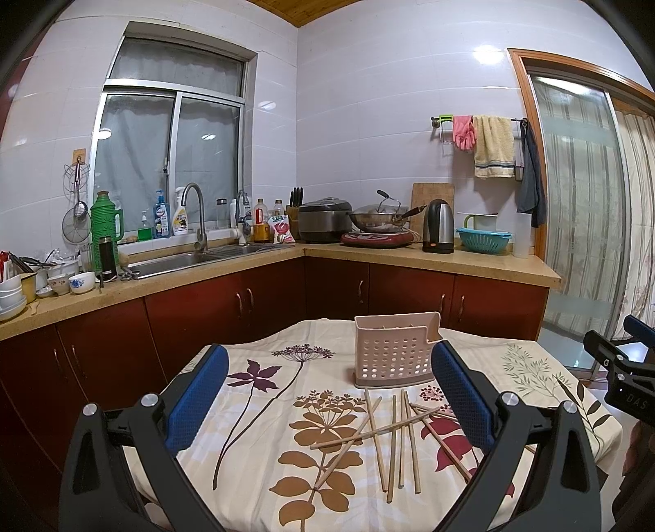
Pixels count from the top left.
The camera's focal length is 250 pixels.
depth of the point at (x=235, y=100): 1.410 m
the point at (x=235, y=100)–the point at (x=224, y=98) distance: 0.087 m
the point at (x=156, y=187) rearward offset from the point at (x=511, y=340): 0.574 m
depth to the point at (x=166, y=436): 0.056 m
depth of the point at (x=224, y=98): 1.345 m
the point at (x=298, y=170) camera depth: 1.873 m
the point at (x=435, y=287) z distance from camera: 0.882 m
